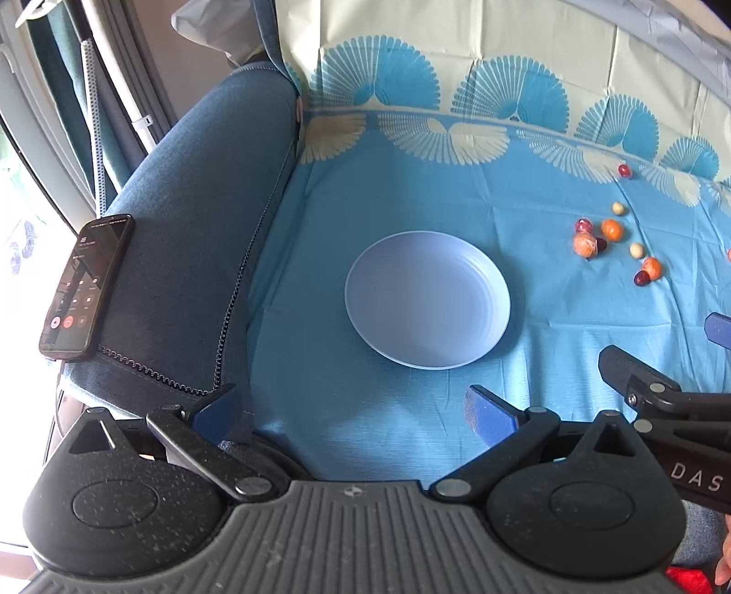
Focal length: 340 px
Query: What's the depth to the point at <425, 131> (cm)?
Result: The point at <425, 131> sits about 59.8 cm away.
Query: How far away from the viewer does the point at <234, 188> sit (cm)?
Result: Around 39.5 cm.
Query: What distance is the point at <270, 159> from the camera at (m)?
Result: Approximately 0.477 m.
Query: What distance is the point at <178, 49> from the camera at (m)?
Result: 0.637 m or so.
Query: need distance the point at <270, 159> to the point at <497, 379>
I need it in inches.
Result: I get 17.2 in.
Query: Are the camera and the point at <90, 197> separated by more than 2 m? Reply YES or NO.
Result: NO
